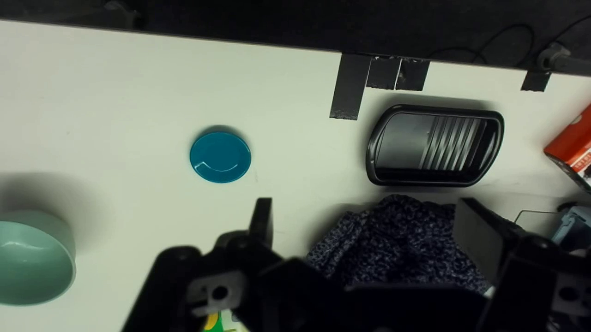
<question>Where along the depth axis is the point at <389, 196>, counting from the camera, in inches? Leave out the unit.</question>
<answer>24.5</answer>
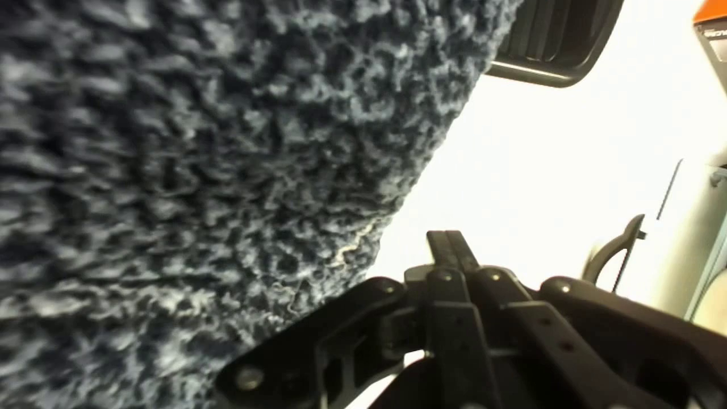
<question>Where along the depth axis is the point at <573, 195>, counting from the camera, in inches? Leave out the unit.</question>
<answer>14.7</answer>
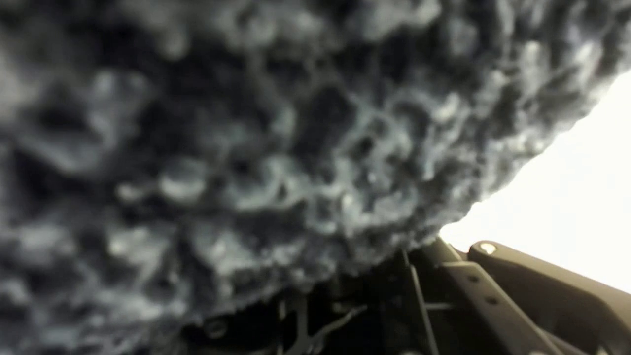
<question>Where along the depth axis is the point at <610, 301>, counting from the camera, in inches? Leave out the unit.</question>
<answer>3.7</answer>
